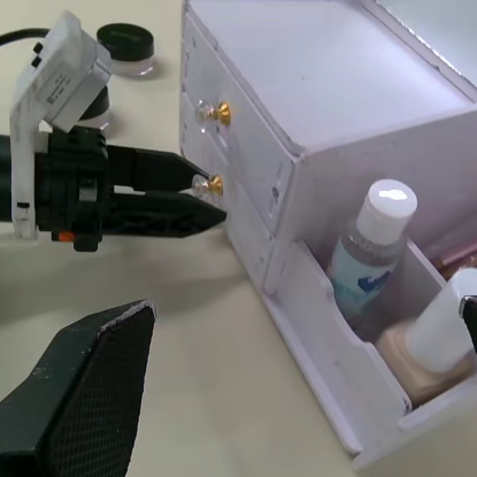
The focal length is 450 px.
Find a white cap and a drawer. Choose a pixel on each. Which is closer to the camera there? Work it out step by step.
White cap: pixel (390, 206), depth ~ 19.8 cm
Drawer: pixel (249, 144), depth ~ 24.3 cm
Depths: 19.8 < 24.3
Answer: white cap
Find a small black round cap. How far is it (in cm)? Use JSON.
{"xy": [129, 43], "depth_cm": 42.0}
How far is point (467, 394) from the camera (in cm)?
18.6
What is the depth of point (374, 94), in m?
0.245
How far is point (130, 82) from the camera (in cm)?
42.4
